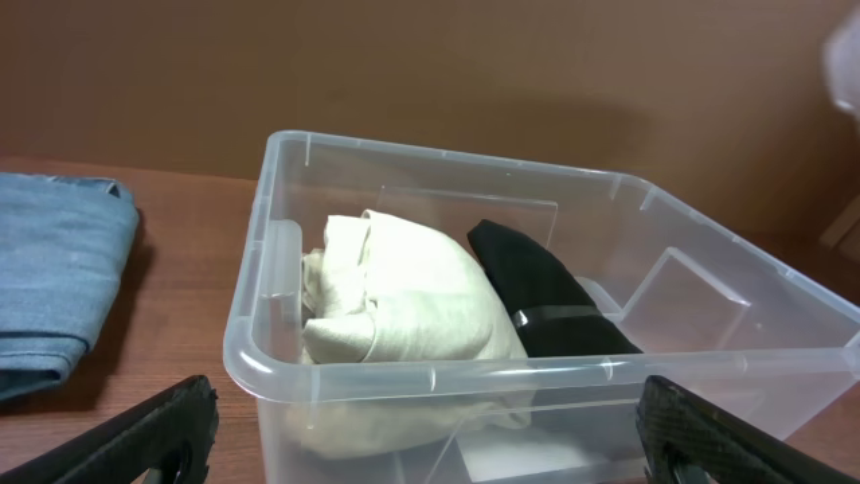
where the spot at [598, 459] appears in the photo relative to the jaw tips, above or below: below
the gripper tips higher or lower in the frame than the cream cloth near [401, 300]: lower
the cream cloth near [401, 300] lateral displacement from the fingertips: left by 1.8 cm
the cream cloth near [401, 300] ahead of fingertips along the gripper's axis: 15.8 cm
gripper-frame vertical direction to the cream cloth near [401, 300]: down
